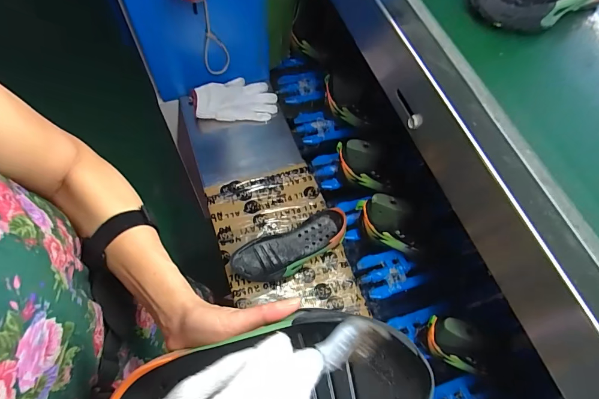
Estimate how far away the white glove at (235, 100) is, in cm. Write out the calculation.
Edges: (192, 99), (277, 100)
Physical size ≈ 20.7 cm
Size in the image = √((277 - 192)² + (100 - 99)²) = 85 px
Focal length ≈ 340 px
Distance = focal length · physical size / size in the image = 340 · 20.7 / 85 = 82.8 cm
